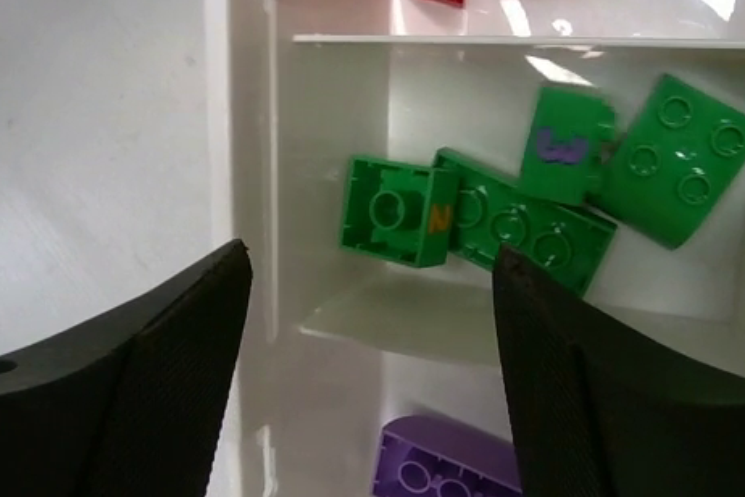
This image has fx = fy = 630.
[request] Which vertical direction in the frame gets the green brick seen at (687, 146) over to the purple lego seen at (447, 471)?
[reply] down
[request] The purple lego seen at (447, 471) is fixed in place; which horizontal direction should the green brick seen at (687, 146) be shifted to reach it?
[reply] left
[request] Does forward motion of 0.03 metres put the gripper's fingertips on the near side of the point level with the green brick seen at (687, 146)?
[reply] Yes
